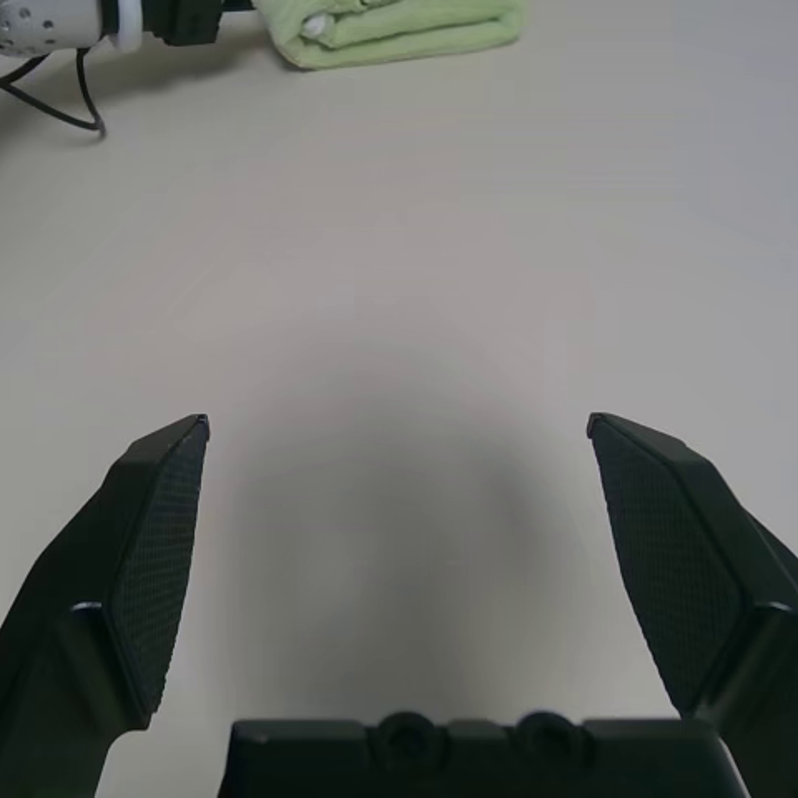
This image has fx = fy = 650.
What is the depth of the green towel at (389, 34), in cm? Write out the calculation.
Physical size ≈ 14.8 cm
Edges: (271, 34), (519, 34)
Size in the image = 519 − 271 = 248 px
Distance from the camera = focal length × physical size / size in the image = 650 × 14.8 / 248 = 38.8 cm
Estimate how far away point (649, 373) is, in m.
0.23
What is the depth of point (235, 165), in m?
0.35
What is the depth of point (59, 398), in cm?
27.1
